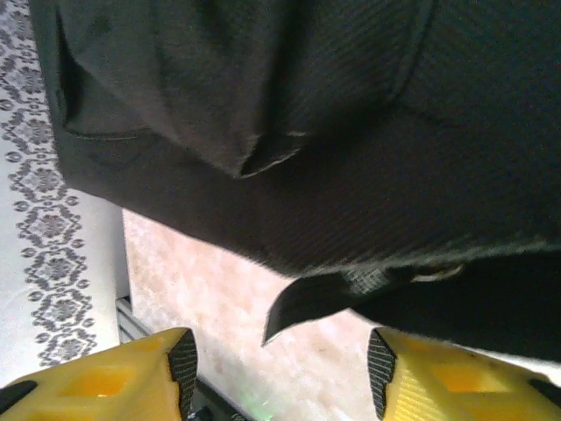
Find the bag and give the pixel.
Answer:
[307, 132]

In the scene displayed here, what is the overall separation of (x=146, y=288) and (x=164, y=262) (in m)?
0.072

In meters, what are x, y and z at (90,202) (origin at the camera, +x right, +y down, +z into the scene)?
(-0.261, -0.017, 0.471)

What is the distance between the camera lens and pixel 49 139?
42.9cm

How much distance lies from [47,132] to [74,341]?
287mm

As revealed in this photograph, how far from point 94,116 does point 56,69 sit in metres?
0.031

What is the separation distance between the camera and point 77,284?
473 millimetres

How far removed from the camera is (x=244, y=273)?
0.270 metres

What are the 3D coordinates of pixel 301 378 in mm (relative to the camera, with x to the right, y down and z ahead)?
(14, 115, 241)

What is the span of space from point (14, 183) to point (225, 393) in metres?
0.349

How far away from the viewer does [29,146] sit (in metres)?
0.415

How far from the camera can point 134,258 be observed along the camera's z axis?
0.435m

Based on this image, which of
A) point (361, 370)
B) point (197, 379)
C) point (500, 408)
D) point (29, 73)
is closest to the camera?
point (500, 408)

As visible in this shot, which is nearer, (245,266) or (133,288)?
(245,266)

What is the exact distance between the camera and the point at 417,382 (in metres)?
0.063

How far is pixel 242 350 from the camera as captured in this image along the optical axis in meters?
0.289

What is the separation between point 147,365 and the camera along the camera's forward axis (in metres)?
0.069

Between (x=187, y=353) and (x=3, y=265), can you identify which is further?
(x=3, y=265)
